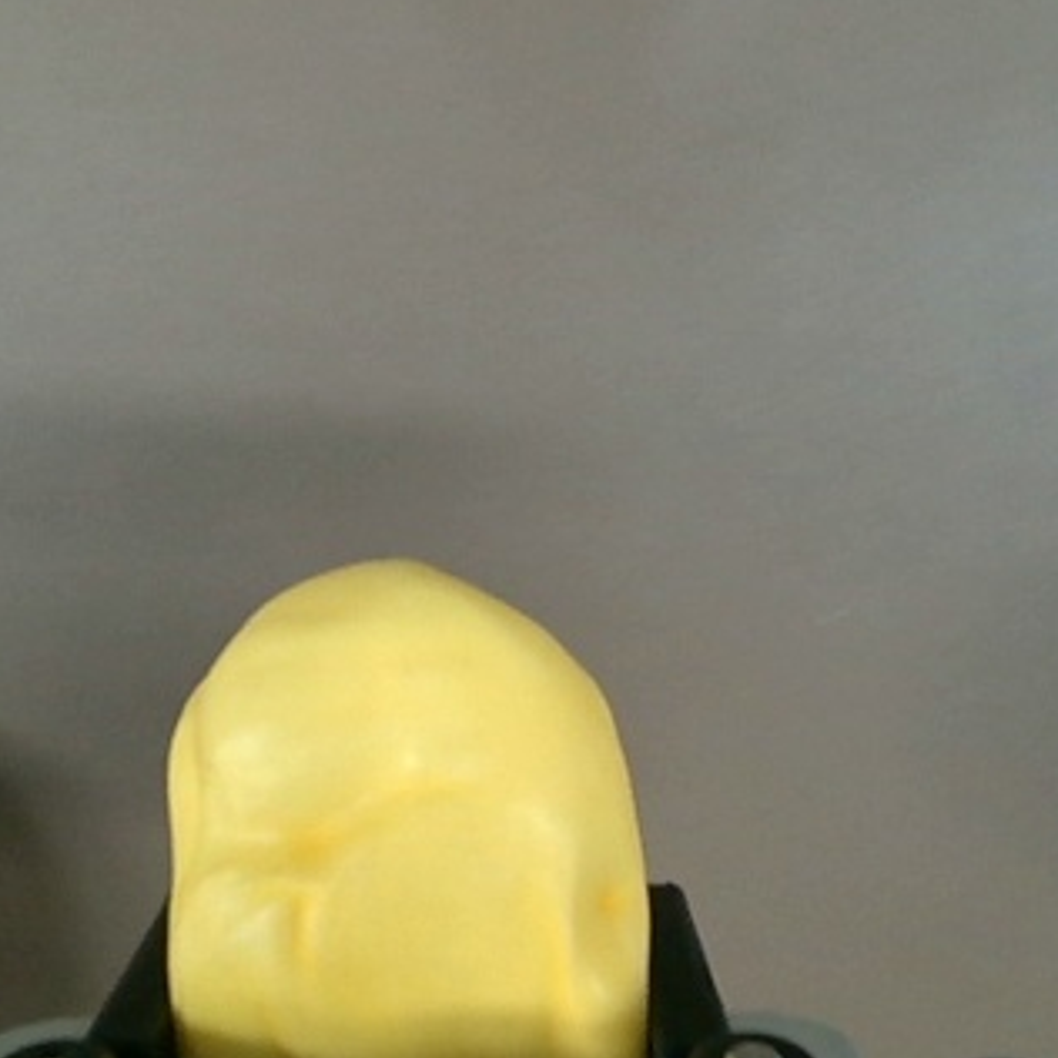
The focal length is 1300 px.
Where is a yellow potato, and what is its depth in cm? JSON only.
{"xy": [406, 828], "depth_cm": 12.1}
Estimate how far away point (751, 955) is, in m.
0.392
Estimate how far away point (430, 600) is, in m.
0.134
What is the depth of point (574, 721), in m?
0.133
